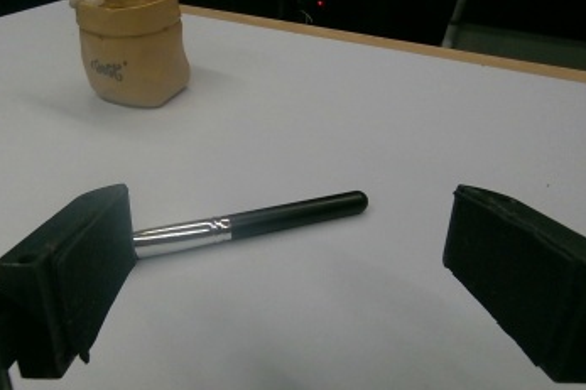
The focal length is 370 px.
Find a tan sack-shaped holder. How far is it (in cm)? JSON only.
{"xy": [135, 65], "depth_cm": 27.0}
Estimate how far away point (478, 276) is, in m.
0.09
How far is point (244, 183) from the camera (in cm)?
22.1
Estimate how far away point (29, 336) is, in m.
0.06
